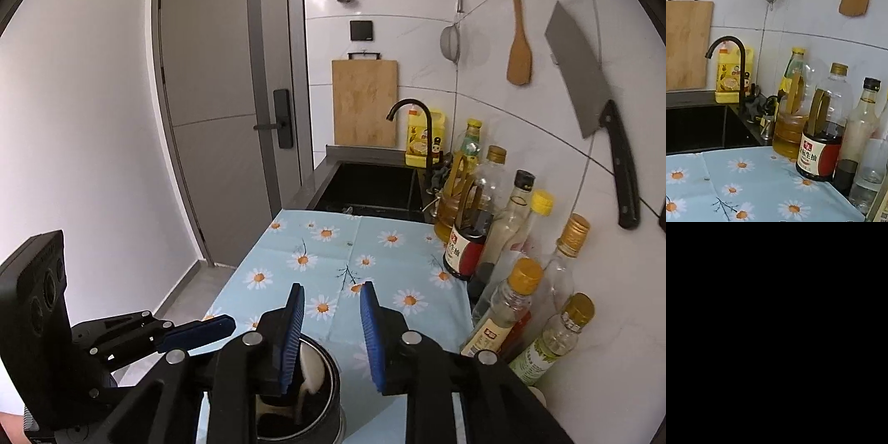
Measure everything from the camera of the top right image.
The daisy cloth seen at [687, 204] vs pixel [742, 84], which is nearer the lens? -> daisy cloth seen at [687, 204]
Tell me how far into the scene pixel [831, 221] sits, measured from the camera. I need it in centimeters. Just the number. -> 41
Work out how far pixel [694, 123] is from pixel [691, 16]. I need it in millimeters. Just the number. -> 432
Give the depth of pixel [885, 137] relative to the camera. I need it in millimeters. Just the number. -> 404
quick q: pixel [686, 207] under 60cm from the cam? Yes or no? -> yes
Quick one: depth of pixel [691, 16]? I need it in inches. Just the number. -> 36
